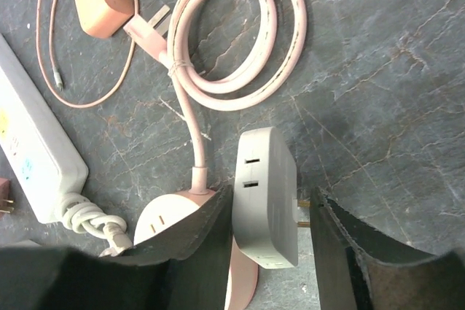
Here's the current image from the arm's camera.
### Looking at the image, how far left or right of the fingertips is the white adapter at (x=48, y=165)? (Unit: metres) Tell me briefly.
Close to 0.229 metres to the left.

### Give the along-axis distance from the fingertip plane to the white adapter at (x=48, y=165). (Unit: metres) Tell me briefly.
0.111 metres more.

